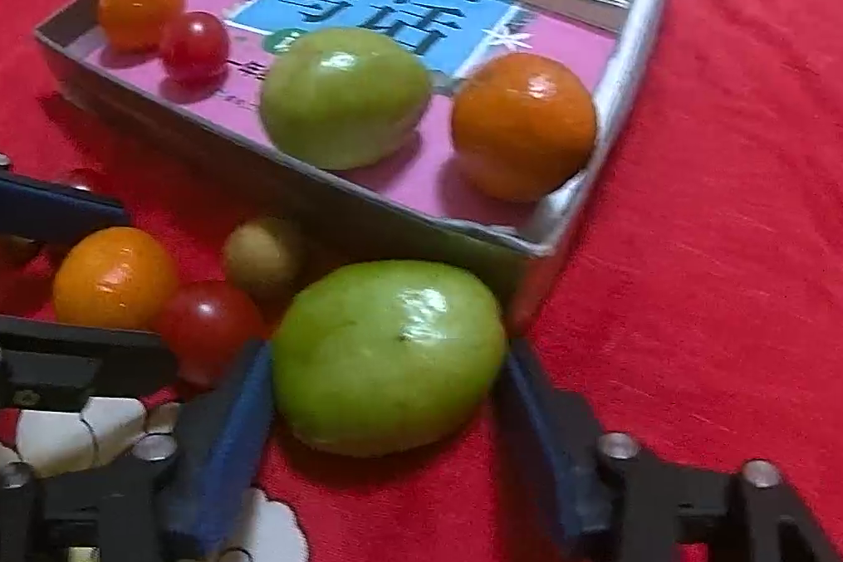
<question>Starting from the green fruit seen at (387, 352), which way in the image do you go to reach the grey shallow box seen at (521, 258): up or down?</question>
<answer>up</answer>
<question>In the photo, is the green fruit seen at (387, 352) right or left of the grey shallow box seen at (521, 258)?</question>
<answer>left</answer>
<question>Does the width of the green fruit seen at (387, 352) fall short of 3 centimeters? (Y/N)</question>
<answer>N</answer>
